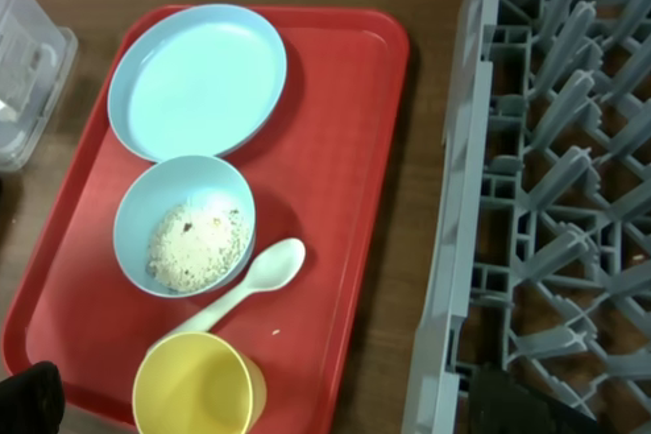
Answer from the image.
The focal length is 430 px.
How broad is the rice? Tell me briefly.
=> 88 mm wide.
